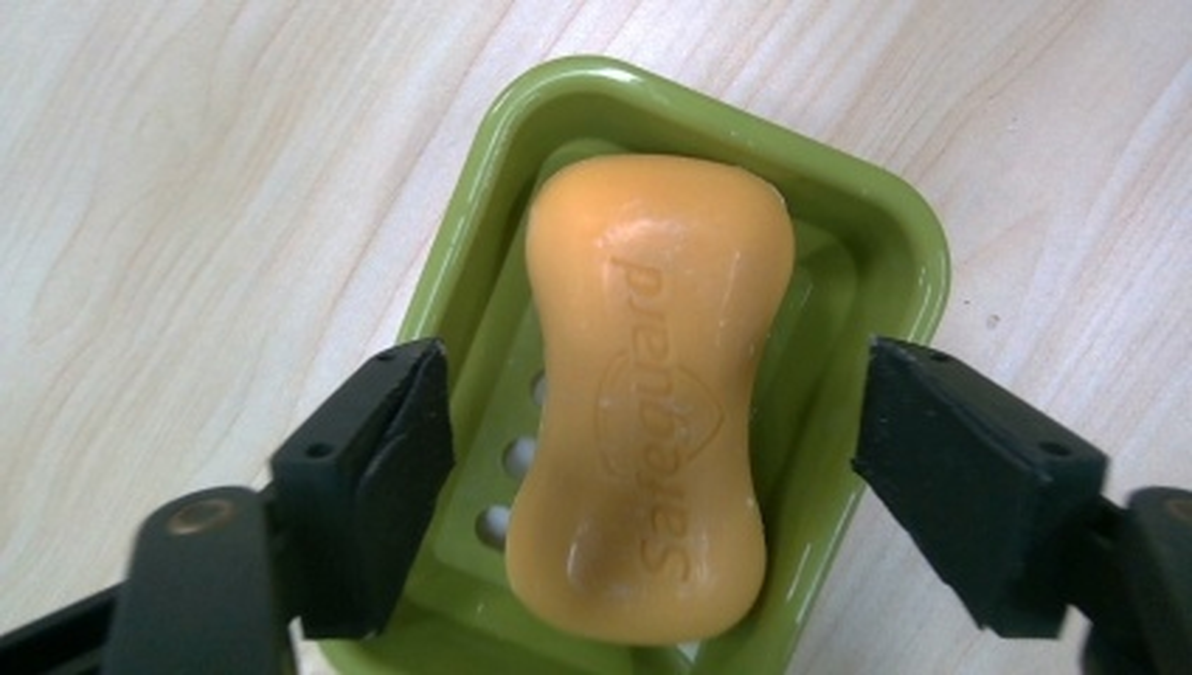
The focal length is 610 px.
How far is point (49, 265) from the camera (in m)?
0.15
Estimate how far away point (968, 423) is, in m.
0.07
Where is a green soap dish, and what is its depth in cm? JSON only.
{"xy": [586, 105], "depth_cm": 11.5}
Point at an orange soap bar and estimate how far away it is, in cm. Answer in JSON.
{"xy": [659, 246], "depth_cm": 10.3}
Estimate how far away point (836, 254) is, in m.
0.13
